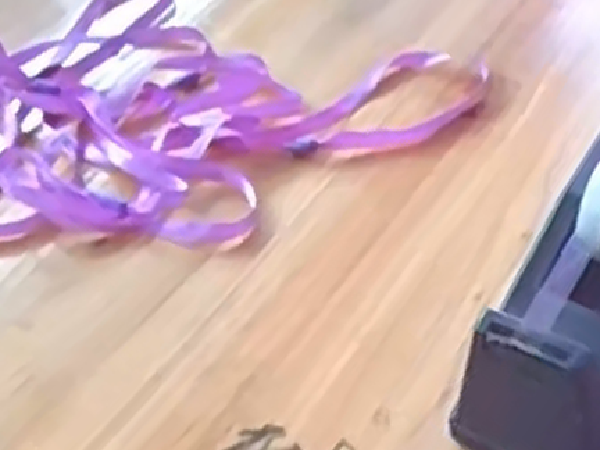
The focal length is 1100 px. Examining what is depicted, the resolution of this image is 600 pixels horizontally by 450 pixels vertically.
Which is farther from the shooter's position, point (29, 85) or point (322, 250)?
point (29, 85)

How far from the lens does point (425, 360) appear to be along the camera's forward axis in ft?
1.571

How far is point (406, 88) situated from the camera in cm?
62.0

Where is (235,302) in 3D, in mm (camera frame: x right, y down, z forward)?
(-30, 36, 517)

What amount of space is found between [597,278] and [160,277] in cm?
21.3

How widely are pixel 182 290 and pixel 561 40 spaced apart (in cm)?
28.5

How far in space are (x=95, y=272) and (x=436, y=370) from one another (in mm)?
179

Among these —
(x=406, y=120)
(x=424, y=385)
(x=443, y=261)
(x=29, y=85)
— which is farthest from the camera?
(x=29, y=85)

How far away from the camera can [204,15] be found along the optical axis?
2.329ft

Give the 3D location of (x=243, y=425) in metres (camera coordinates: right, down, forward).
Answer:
(-0.023, 0.083, 0.461)

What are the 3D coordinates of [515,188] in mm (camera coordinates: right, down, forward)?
(111, -19, 557)

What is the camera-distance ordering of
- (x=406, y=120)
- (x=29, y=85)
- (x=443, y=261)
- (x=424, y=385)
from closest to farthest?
(x=424, y=385)
(x=443, y=261)
(x=406, y=120)
(x=29, y=85)

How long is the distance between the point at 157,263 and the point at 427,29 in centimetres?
24.2

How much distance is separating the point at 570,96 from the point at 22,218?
0.303 metres

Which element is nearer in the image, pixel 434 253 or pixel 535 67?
pixel 434 253

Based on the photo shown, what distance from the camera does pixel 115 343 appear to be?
0.509 meters

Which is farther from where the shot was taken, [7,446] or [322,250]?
[322,250]

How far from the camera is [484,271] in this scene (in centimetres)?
51.6

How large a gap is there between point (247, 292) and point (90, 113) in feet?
0.531

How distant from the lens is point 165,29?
69.7 centimetres

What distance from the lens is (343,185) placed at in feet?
1.875

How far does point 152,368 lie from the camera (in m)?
0.491

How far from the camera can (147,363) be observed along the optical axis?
49.3 centimetres
